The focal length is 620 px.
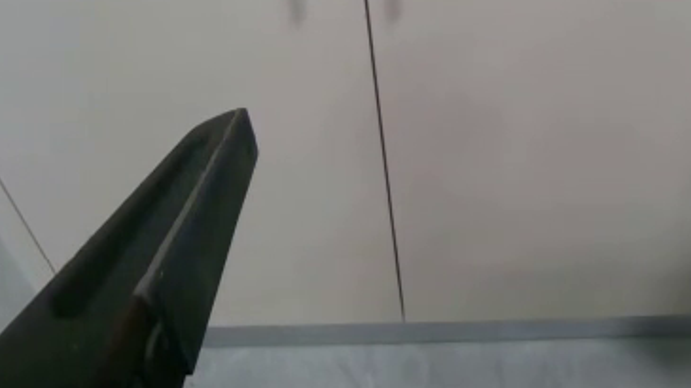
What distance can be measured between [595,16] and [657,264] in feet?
1.066

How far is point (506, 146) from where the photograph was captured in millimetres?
582

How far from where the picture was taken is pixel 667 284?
2.232 ft

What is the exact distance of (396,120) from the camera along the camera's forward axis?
0.575 meters

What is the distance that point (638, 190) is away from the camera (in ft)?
1.959

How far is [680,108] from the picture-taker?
1.737ft

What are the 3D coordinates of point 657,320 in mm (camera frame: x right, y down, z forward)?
(410, 168, 768)

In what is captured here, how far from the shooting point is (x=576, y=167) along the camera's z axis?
1.926ft

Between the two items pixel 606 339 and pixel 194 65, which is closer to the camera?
pixel 194 65

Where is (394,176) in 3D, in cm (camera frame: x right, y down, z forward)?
(5.2, -1.8, 62.0)

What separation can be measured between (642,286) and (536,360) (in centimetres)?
18.3

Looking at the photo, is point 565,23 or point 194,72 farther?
point 194,72

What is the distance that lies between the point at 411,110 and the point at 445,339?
0.386 metres

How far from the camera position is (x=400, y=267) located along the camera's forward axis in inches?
27.78

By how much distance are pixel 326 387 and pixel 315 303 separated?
140 millimetres

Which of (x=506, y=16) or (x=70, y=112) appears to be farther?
(x=70, y=112)

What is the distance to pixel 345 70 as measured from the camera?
1.799 ft
